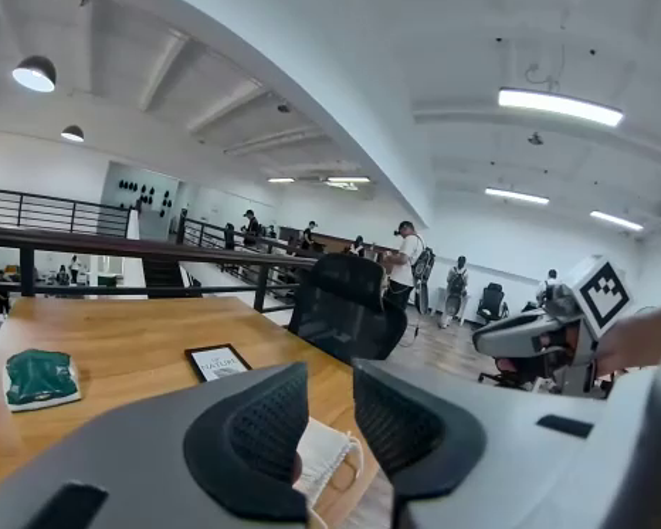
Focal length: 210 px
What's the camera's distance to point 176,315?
2.4 feet
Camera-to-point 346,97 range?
5.1 feet
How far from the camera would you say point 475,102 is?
7.3 feet
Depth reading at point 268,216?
20.6 feet
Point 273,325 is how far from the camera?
3.0 feet
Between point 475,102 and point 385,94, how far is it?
4.7 feet
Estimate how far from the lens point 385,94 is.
6.8 feet
